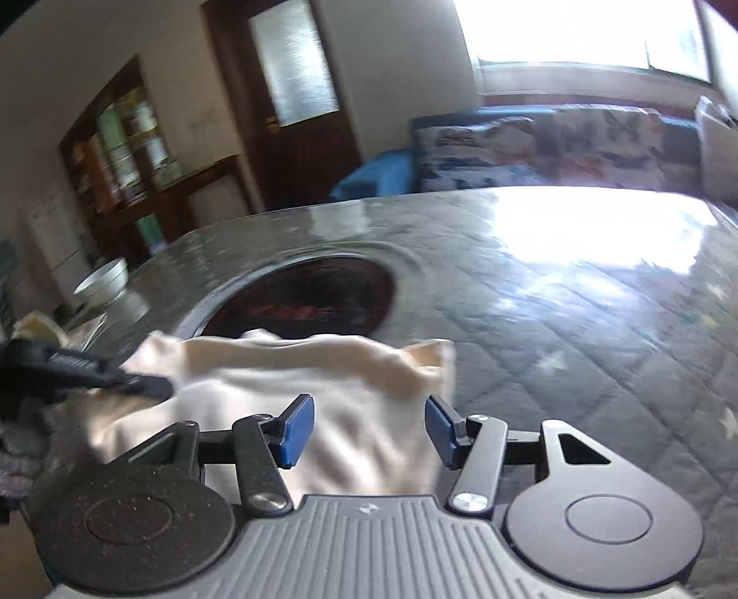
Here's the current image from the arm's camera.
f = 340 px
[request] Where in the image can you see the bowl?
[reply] 104,281
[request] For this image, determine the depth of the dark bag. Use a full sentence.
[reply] I can't find the dark bag in this picture.
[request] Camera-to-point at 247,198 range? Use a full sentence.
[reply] The camera sees the point at 247,198 at a depth of 236cm.
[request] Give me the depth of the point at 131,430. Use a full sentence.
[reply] Looking through the camera, the point at 131,430 is about 20cm away.
